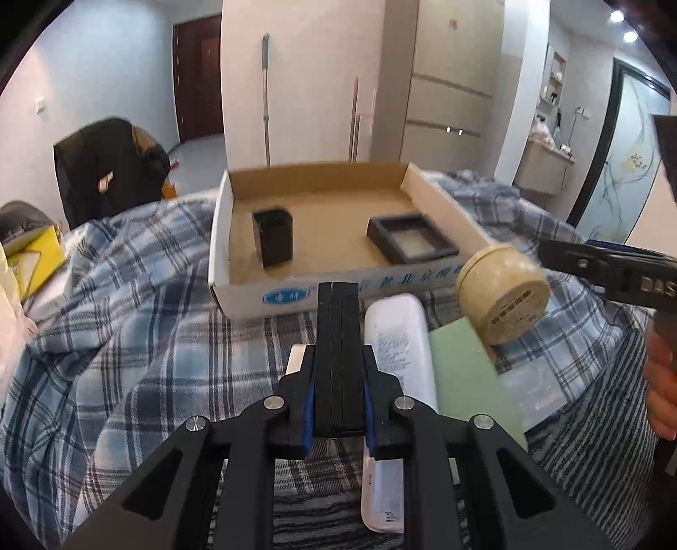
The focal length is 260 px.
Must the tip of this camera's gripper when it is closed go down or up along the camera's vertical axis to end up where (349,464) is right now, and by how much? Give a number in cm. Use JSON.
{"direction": "down", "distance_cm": 6.4}

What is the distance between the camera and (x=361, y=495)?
102 mm

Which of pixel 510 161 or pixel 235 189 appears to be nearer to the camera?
pixel 235 189

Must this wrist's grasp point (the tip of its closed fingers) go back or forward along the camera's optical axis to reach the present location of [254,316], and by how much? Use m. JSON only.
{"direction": "forward", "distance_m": 0.046}

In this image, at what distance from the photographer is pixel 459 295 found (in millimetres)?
178

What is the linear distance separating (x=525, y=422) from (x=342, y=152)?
1.72m

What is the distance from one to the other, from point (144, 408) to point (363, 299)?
0.17m

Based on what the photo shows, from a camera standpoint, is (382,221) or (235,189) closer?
(382,221)

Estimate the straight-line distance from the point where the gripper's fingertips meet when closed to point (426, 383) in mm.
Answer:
49

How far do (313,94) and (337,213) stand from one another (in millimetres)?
1424

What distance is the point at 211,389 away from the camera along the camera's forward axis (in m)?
0.15

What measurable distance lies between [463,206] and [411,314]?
26.2 centimetres

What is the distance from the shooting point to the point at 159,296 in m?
0.17

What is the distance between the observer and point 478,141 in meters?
1.16

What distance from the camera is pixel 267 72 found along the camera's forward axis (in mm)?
1065

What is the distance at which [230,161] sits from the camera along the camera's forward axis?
1.42 m

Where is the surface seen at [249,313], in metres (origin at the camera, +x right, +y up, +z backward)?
(-0.061, -0.019, -0.172)

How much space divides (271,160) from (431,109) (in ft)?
3.32

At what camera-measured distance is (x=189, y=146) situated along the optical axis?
118.78 inches

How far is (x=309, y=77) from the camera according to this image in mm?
1148

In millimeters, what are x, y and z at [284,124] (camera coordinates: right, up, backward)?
(-324, 975, -1334)

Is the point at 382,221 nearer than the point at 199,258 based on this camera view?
No

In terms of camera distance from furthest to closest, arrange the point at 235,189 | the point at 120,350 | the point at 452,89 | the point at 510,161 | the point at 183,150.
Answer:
the point at 183,150 → the point at 510,161 → the point at 452,89 → the point at 235,189 → the point at 120,350

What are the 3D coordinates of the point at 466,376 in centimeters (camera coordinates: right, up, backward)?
(7.3, -5.2, -12.9)

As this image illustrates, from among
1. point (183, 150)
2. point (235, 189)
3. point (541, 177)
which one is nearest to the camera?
point (235, 189)

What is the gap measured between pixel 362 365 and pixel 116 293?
0.712 feet

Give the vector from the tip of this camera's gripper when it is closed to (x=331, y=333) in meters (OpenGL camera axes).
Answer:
(-0.003, 0.015, 0.024)
